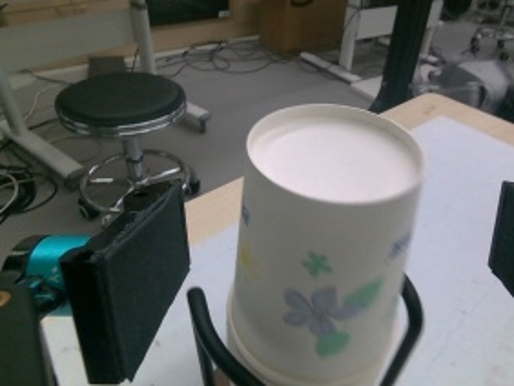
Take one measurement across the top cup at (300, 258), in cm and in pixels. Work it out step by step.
True span ≈ 5.4 cm
Opposite edges: (237, 251), (404, 270)
Span in pixels = √((404 - 237)² + (270 - 251)²) = 168 px
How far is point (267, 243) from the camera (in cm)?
11.6
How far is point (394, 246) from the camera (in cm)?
11.5
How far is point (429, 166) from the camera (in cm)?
47.8
